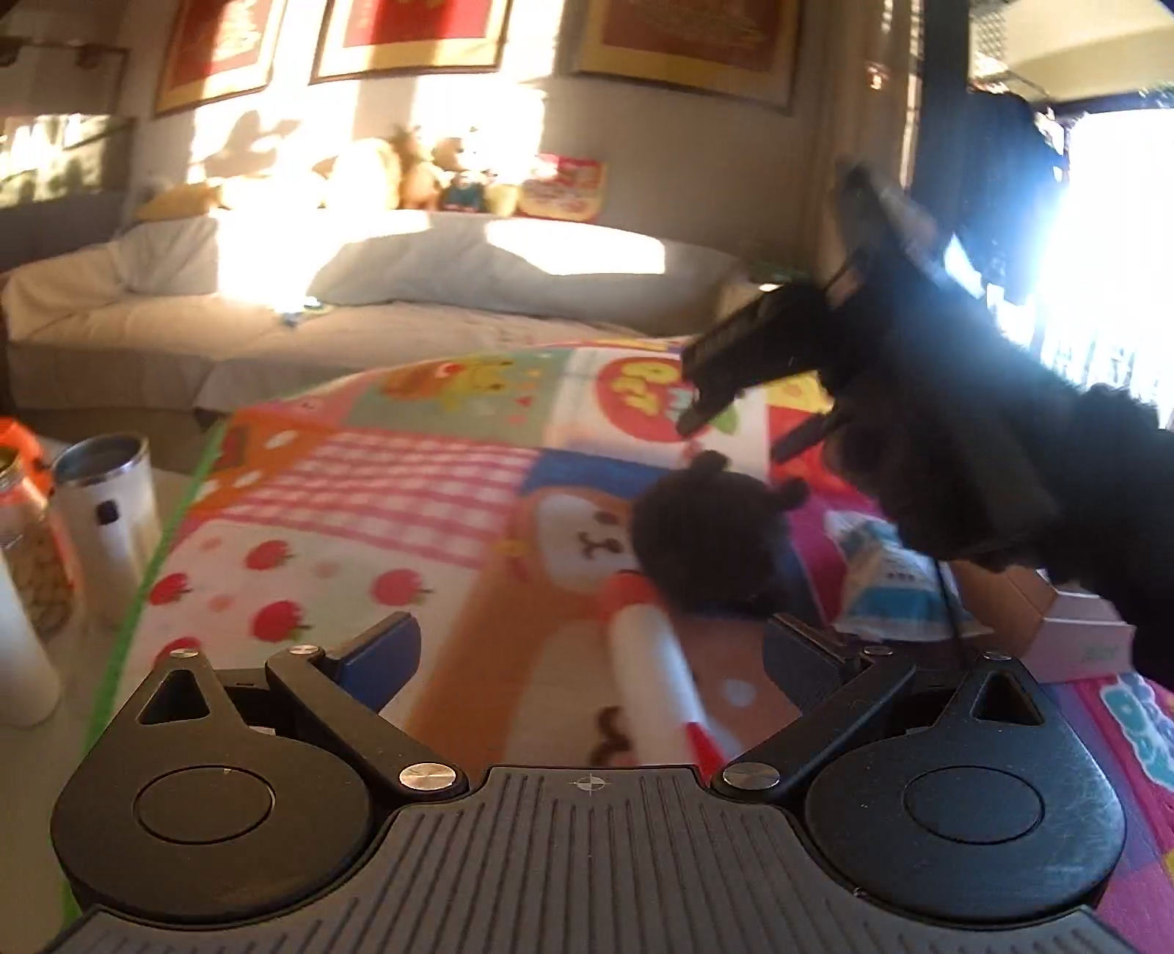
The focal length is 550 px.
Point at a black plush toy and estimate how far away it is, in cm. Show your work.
Position in the image: (709, 544)
Opposite edges: (632, 517), (785, 549)
Apparent size = sqrt((785 - 632)^2 + (549 - 517)^2) = 156 px
Real size: about 8.0 cm
Depth = focal length * real size / apparent size = 550 * 8.0 / 156 = 28.2 cm
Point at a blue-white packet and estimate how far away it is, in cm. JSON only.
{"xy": [892, 580], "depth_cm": 26.6}
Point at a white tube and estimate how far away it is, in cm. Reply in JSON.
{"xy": [654, 683], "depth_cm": 20.0}
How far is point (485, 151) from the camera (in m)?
1.435
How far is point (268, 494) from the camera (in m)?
0.348
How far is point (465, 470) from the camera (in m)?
0.396
